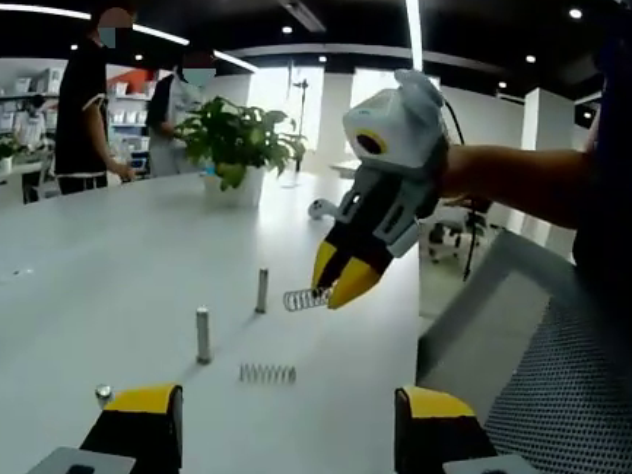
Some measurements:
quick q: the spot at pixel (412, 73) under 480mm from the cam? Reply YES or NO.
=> YES.
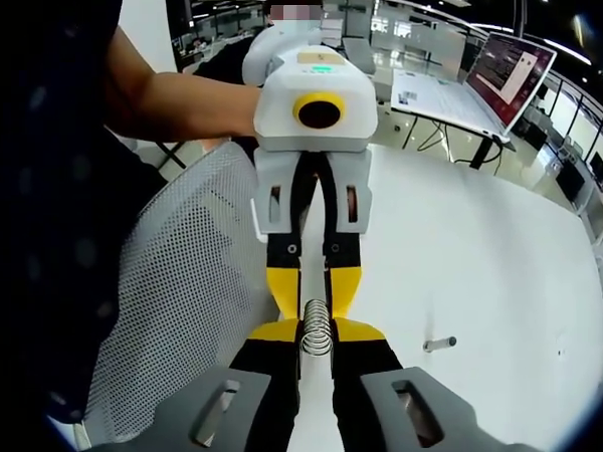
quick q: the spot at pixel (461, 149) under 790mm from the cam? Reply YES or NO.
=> NO.
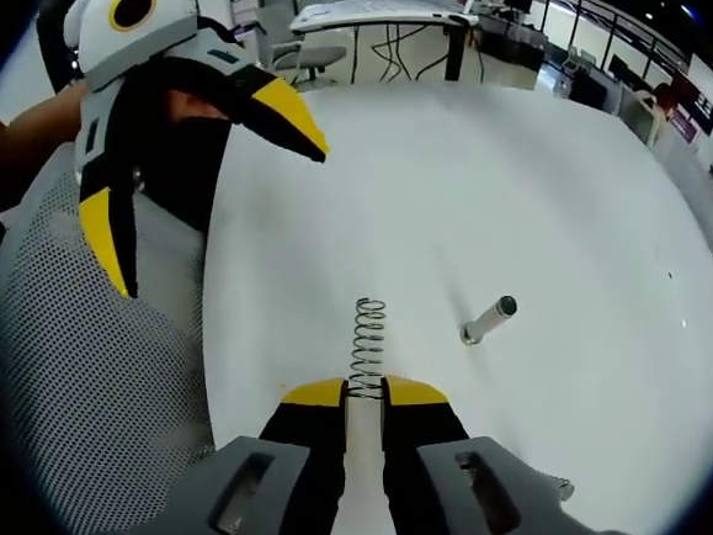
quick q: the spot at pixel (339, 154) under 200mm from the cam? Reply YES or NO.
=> NO.
